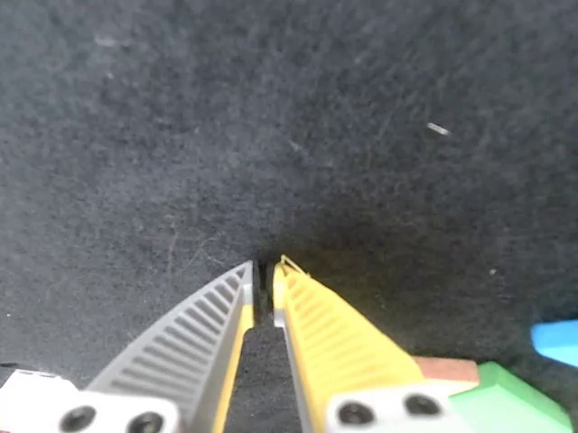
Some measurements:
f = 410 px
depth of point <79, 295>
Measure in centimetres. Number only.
13.5
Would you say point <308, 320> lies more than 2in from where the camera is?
Yep
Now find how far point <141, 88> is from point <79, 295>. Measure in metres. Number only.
0.086
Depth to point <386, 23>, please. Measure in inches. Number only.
2.4
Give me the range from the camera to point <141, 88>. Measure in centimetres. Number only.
7.8
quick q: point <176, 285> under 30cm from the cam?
Yep
